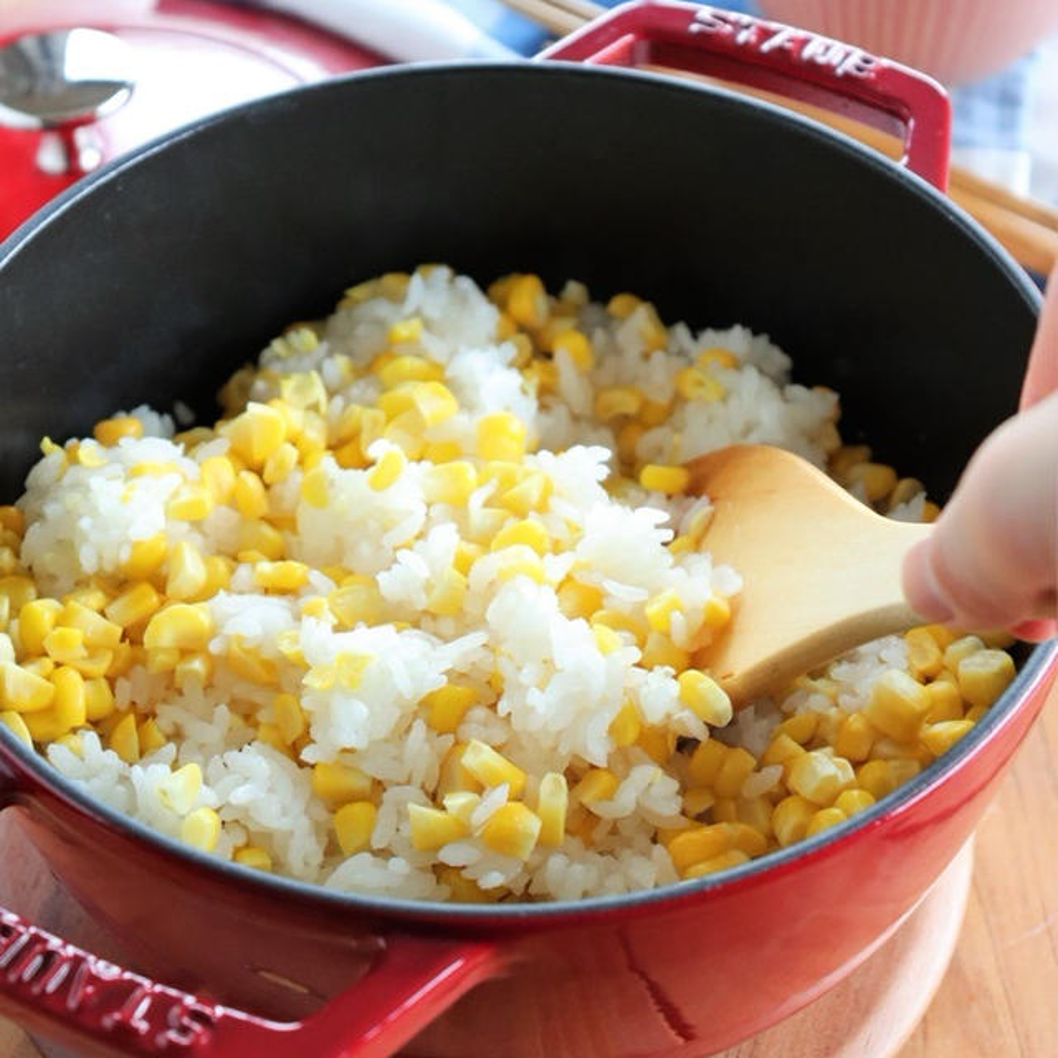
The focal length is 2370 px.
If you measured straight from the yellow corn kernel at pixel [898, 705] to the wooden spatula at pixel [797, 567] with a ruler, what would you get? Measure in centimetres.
around 3.5 centimetres

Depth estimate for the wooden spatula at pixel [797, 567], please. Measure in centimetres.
around 44.7 centimetres

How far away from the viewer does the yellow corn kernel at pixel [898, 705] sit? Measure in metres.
around 0.428 metres

